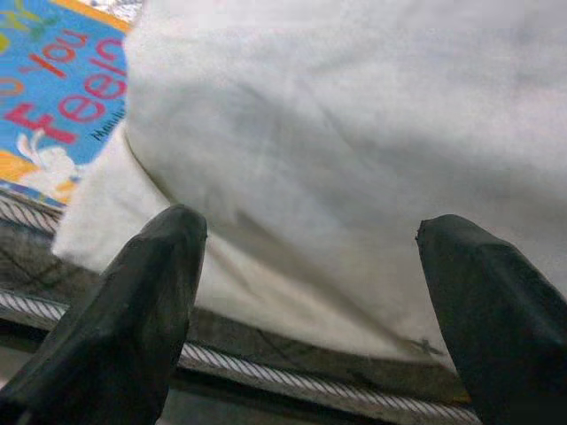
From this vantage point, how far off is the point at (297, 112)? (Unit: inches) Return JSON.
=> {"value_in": 5}
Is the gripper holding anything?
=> No, its two fingers are open and nothing appears to be held between them.
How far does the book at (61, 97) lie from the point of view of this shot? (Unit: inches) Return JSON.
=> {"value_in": 9}
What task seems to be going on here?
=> Probably handling or folding a cloth.
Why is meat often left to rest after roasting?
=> Resting lets the juices settle back through the meat, so less runs out when it is cut.
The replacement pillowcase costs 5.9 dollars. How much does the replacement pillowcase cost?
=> The replacement pillowcase costs 5.9 dollars.
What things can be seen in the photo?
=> There is a white cloth, part of a colourful book, a mattress-like surface with corded edges, and two dark gripper fingers.
